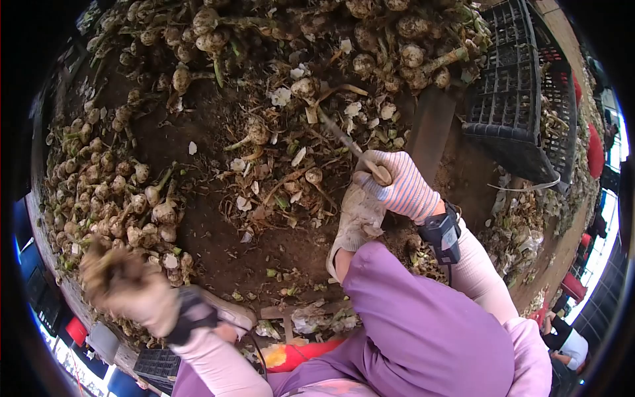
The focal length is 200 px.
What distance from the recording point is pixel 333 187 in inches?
16.30

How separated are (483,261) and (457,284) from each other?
5.3 centimetres

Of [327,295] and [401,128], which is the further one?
[327,295]

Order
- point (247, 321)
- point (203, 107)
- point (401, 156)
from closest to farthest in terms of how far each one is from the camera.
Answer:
point (401, 156) → point (203, 107) → point (247, 321)

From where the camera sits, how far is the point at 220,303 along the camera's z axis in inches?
18.24

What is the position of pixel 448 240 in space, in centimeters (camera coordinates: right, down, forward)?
(14.3, 3.9, 20.0)

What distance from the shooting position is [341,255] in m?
0.383

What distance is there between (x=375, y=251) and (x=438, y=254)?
0.090 m

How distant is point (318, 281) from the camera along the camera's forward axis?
0.493 m

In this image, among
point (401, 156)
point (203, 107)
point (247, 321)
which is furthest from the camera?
point (247, 321)

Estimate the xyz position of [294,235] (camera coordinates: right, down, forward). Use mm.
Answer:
(-67, 63, 446)

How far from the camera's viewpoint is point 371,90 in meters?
0.342

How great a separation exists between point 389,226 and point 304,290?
272mm

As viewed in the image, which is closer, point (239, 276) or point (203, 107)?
point (203, 107)

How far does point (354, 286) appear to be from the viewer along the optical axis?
11.51 inches

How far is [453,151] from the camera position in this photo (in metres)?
0.394

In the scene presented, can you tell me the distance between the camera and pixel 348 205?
389 millimetres

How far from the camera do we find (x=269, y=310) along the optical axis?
469mm

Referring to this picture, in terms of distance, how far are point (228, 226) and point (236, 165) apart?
0.142 metres

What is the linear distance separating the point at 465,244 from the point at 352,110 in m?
0.296

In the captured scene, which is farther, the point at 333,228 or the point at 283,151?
the point at 333,228

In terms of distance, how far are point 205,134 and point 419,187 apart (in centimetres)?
41.2

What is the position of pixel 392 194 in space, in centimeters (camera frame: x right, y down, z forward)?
(8.3, -1.6, 23.8)
